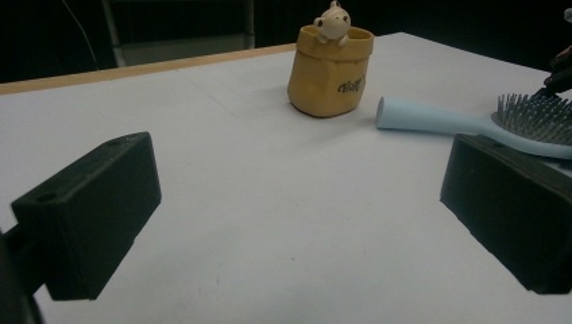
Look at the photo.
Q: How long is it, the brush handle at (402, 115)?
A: About 10.1 cm
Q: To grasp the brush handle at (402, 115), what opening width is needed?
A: About 2.4 cm
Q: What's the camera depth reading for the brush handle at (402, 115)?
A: About 28.2 cm
